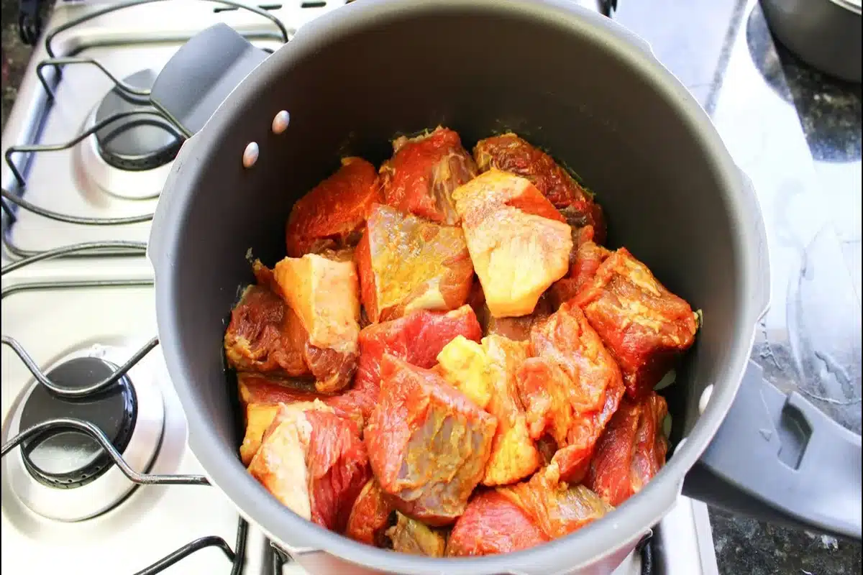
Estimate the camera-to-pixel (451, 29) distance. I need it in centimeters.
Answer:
43.9 cm
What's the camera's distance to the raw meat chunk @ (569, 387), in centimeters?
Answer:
41.7 cm
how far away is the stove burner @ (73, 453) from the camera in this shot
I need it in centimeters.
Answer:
43.5 cm
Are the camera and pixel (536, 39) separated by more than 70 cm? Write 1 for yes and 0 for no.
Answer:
0
